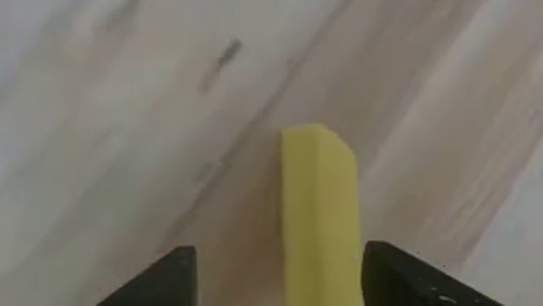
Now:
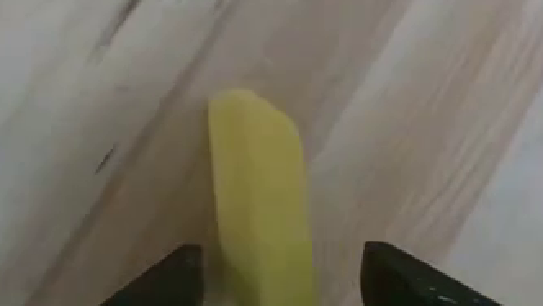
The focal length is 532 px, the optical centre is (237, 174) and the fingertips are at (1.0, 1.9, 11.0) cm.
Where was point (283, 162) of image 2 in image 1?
[339, 181]
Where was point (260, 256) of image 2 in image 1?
[321, 253]
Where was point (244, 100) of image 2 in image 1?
[314, 131]
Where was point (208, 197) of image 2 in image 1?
[278, 206]
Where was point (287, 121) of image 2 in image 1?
[347, 149]
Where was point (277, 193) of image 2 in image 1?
[337, 205]
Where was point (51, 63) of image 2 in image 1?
[167, 96]
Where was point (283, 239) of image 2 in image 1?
[339, 241]
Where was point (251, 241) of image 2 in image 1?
[314, 241]
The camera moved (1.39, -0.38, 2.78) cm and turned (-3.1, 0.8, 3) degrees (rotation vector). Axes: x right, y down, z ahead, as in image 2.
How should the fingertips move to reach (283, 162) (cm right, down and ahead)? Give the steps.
Match in image 1: (339, 181)
Lens distortion: small
Without the rotation = (339, 181) rotated by (3.1, -0.8, -3) degrees = (331, 147)
Disparity in x = 331 − 283 = 48 px
Pixels from centre = 331 − 237 = 94 px
Depth = (focal length × move right − pixels from centre × move ahead) / disparity = (532 × 1.39 − 94 × 2.78) / 48 = (739.48 − 261.32) / 48 = 478.16 / 48 = 10.0 cm
Right of the camera = (x − centre x) × depth / focal length = (283 − 237) × 10.0 / 532 = 0.9 cm
Down from the camera = (y − centre y) × depth / focal length = (162 − 174) × 10.0 / 532 = -0.2 cm
Offset = (right, down, depth) − fingertips = (0.9, -0.2, 10.0) − (1.0, 1.9, 11.0) = (-0.1, -2.1, -1.0) cm
Between the fingers? no
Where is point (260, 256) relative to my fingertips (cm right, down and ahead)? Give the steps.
Match in image 1: (321, 253)
Lens distortion: small
Without the rotation = (321, 253) rotated by (3.1, -0.8, -3) degrees = (316, 219)
Disparity in x = 316 − 260 = 56 px
Pixels from centre = 316 − 237 = 79 px
Depth = (focal length × move right − pixels from centre × move ahead) / disparity = (532 × 1.39 − 79 × 2.78) / 56 = (739.48 − 219.62) / 56 = 519.86 / 56 = 9.3 cm
Right of the camera = (x − centre x) × depth / focal length = (260 − 237) × 9.3 / 532 = 0.4 cm
Down from the camera = (y − centre y) × depth / focal length = (256 − 174) × 9.3 / 532 = 1.4 cm
Offset = (right, down, depth) − fingertips = (0.4, 1.4, 9.3) − (1.0, 1.9, 11.0) = (-0.6, -0.5, -1.7) cm
Between the fingers? maybe
